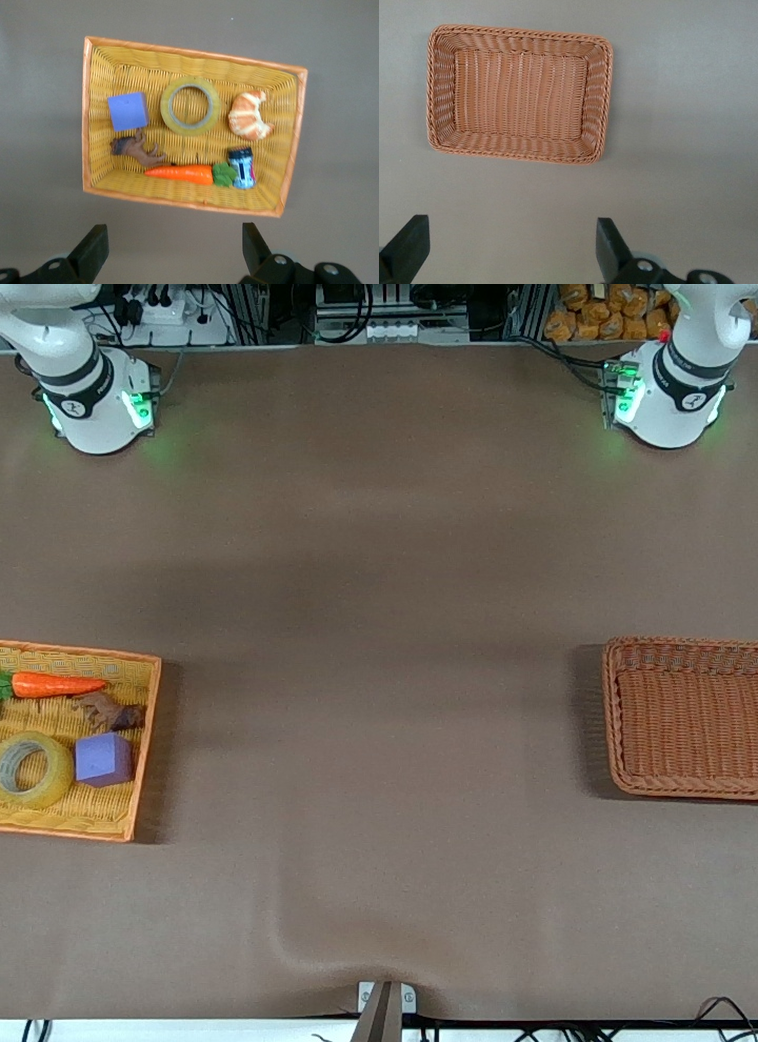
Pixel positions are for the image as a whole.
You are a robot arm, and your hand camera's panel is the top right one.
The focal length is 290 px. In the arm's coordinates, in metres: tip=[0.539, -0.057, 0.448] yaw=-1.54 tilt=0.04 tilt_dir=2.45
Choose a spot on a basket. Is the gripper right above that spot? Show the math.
Basket: pixel (434, 93)
Going straight down, the gripper lands at: (532, 129)
Error right in the image ≈ -0.188 m
Error up in the image ≈ 0.080 m
Image right, in the arm's axes = (cos(yaw), sin(yaw)) = (cos(-1.54), sin(-1.54)) = (0.031, -1.000)
Image up, in the arm's axes = (-sin(yaw), cos(yaw)) = (1.000, 0.031)
Move = error right × image right + error up × image up = -0.188 × (0.031, -1.000) + 0.080 × (1.000, 0.031) = (0.074, 0.190) m
New position = tip + move = (0.539, -0.057) + (0.074, 0.190) = (0.613, 0.133) m
Distance to move = √(0.074² + 0.190²) = 0.204 m
Lined up (within 0.02 m)? 0.204 ≥ 0.02, so no
